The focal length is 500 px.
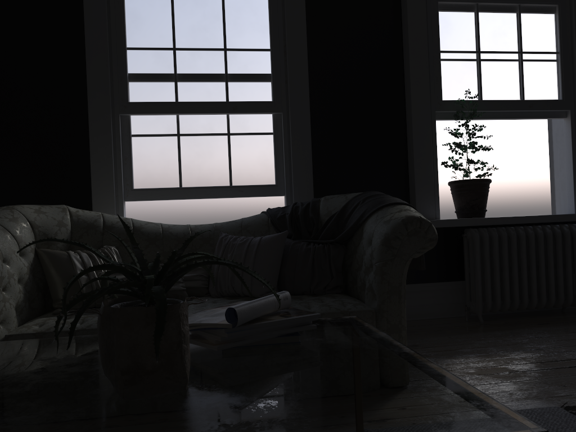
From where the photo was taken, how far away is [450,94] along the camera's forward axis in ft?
15.1

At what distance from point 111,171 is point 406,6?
2971mm

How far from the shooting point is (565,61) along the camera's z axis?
4.75 metres

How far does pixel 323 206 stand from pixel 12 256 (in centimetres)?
204

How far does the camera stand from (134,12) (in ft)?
13.7

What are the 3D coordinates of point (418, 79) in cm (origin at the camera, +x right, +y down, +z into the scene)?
(117, -132, 449)

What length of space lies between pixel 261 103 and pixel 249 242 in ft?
4.85

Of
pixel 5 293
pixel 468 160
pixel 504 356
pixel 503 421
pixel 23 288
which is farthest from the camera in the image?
pixel 468 160

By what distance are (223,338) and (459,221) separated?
3.48 meters

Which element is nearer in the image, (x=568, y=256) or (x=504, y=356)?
(x=504, y=356)

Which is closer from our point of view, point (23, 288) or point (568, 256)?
point (23, 288)

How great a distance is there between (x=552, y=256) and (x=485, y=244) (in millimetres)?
638

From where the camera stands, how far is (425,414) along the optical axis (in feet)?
2.92

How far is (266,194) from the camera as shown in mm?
4358

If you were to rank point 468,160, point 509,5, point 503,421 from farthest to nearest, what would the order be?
point 509,5, point 468,160, point 503,421

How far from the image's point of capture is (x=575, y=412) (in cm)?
230

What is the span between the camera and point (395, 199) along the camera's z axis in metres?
3.27

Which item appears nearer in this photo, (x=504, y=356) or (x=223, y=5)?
(x=504, y=356)

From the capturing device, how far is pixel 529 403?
7.95 ft

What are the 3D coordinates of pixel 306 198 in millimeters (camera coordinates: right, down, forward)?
(159, -240, 4326)

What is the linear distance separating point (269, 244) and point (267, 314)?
183 cm

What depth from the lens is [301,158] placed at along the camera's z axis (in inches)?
170

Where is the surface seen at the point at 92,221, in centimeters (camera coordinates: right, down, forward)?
(-138, -3, 353)
